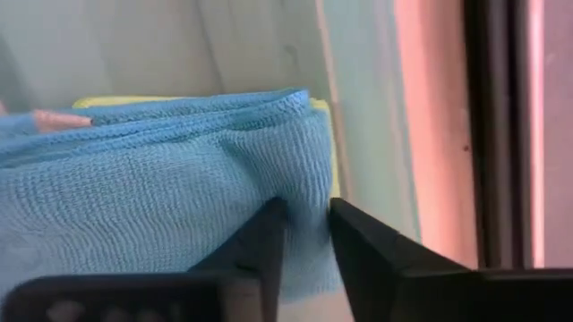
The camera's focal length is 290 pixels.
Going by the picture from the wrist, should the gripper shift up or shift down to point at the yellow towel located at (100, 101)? Up
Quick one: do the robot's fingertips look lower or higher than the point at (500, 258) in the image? Higher
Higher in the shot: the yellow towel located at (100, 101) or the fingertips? The yellow towel located at (100, 101)
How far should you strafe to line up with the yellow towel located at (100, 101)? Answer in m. 0.100 metres left
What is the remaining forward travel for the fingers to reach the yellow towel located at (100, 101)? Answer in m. ~0.046 metres
